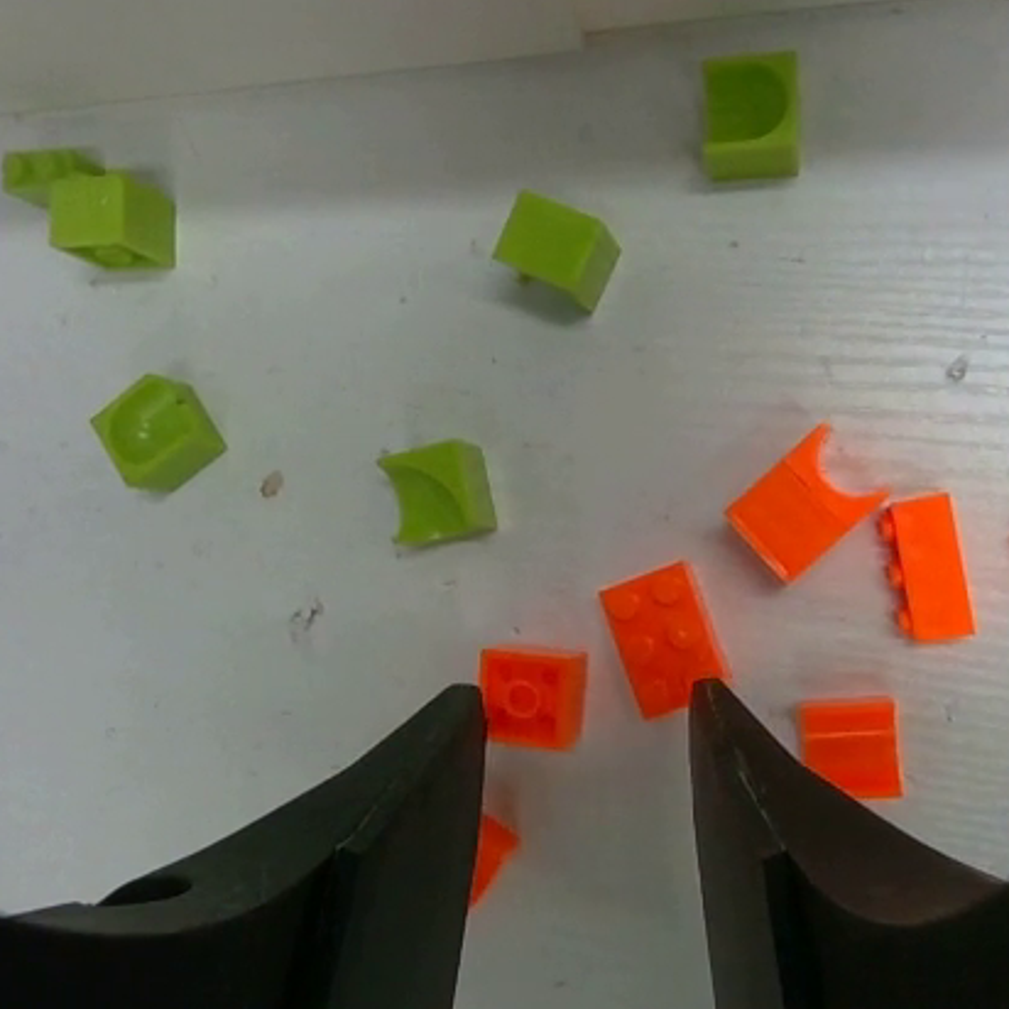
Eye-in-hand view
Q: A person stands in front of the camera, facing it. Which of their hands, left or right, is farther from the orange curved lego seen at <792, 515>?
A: Right.
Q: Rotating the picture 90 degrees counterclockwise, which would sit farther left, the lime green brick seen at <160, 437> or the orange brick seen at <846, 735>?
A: The lime green brick.
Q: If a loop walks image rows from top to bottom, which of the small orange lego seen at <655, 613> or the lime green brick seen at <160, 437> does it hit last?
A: The small orange lego.
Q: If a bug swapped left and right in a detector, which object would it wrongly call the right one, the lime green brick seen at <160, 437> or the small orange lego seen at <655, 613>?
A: The lime green brick.
